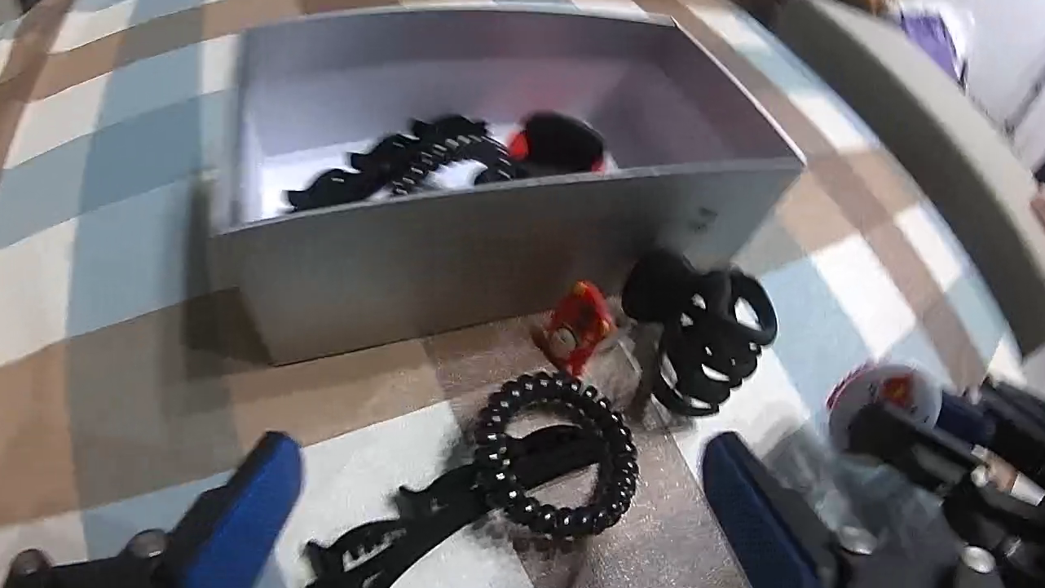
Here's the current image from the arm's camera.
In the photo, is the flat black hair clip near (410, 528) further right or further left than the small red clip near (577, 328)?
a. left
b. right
a.

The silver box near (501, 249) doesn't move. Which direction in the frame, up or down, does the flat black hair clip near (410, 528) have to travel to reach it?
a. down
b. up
b.

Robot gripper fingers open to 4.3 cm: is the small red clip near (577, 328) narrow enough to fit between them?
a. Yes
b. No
a.

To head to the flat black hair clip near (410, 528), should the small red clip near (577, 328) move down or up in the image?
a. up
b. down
b.

